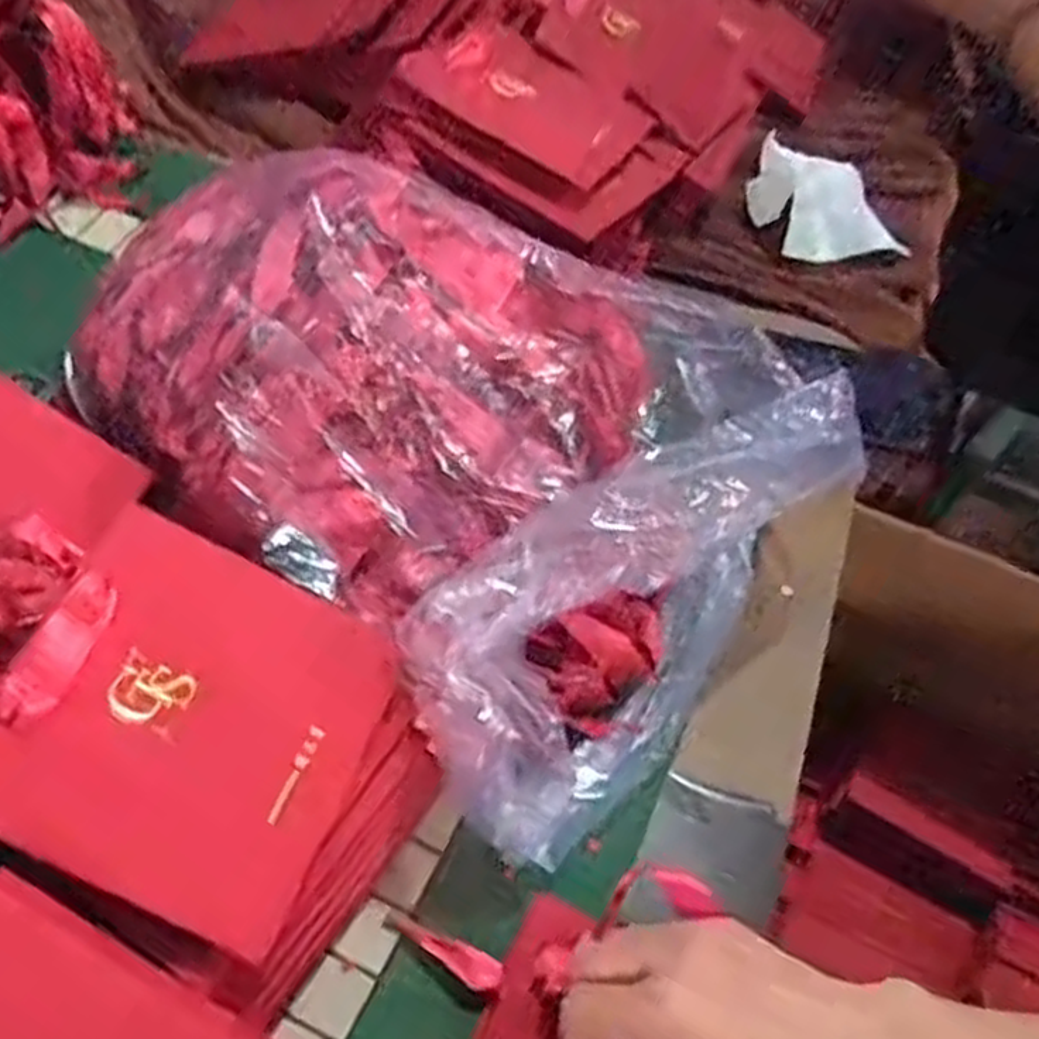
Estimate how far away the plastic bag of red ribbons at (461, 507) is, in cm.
54.1
